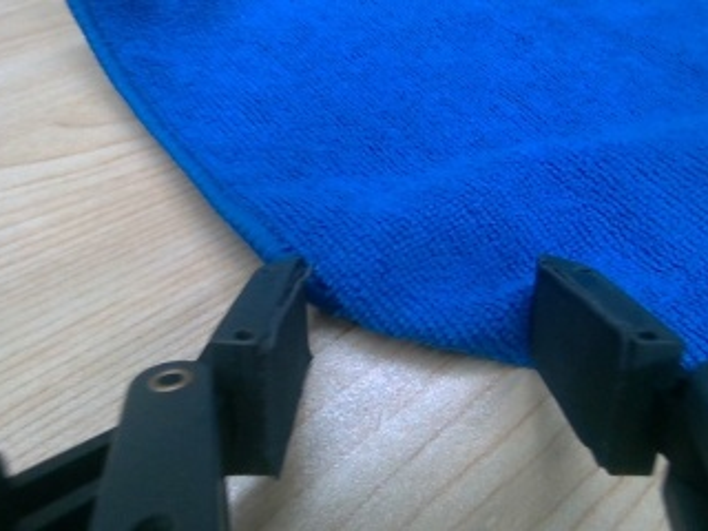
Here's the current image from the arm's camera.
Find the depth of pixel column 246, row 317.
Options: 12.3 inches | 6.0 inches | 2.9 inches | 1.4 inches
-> 2.9 inches
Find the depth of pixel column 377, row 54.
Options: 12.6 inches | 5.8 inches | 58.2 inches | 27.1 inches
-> 5.8 inches
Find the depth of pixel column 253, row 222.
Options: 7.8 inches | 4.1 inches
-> 4.1 inches
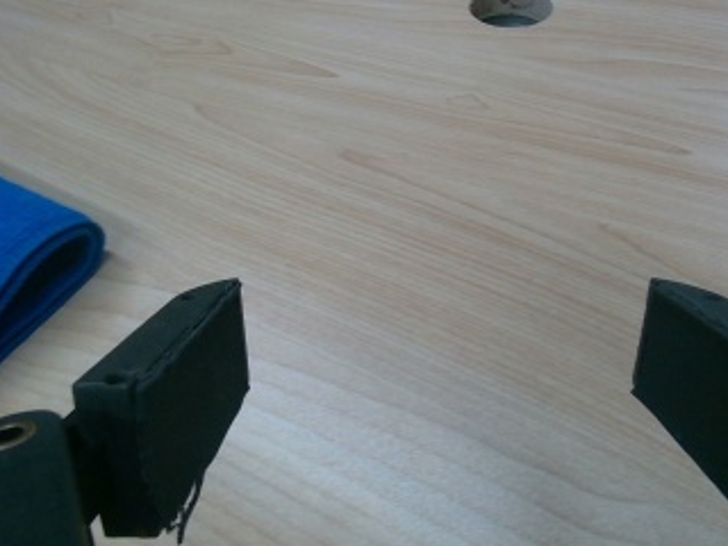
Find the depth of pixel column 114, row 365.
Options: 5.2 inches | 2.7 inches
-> 2.7 inches
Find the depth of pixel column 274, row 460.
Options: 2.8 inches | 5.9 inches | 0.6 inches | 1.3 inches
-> 5.9 inches
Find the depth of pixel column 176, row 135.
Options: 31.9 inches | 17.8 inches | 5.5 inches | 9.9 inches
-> 9.9 inches
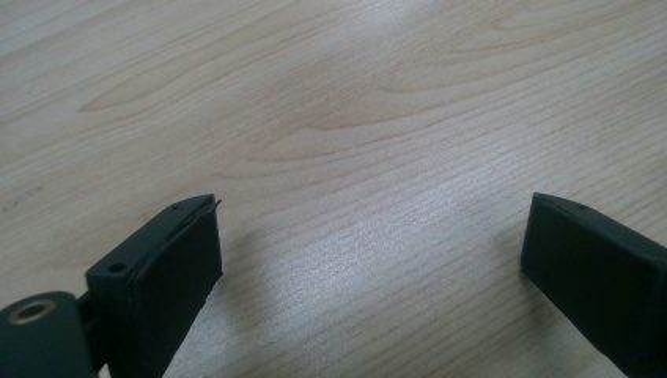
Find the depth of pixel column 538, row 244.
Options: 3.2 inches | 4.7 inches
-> 3.2 inches
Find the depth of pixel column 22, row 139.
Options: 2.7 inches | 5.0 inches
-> 5.0 inches
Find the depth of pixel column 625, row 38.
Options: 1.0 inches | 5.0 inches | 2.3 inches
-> 5.0 inches
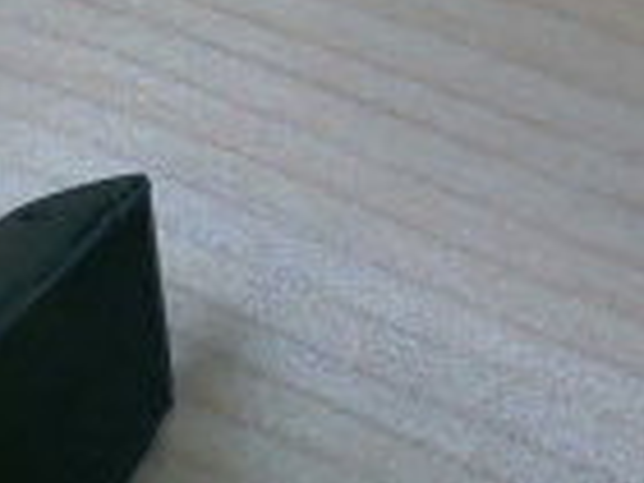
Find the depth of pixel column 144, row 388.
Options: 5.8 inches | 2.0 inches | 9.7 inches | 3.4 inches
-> 3.4 inches
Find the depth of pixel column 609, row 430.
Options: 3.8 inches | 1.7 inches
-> 3.8 inches
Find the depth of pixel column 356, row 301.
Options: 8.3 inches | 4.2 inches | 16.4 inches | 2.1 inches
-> 4.2 inches
